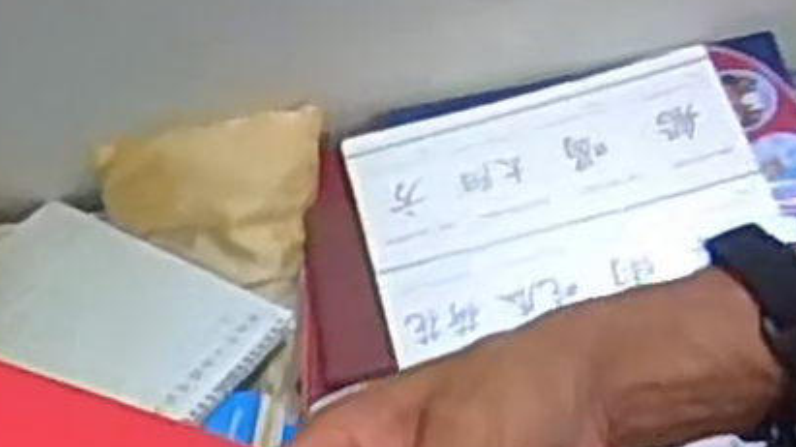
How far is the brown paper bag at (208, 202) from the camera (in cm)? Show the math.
Edge pixels: (94, 185), (318, 185)
Actual size ≈ 18.1 cm
Apparent size = 318 − 94 = 224 px
Focal length ≈ 1390 px
Depth = focal length × actual size / apparent size = 1390 × 18.1 / 224 = 112.3 cm
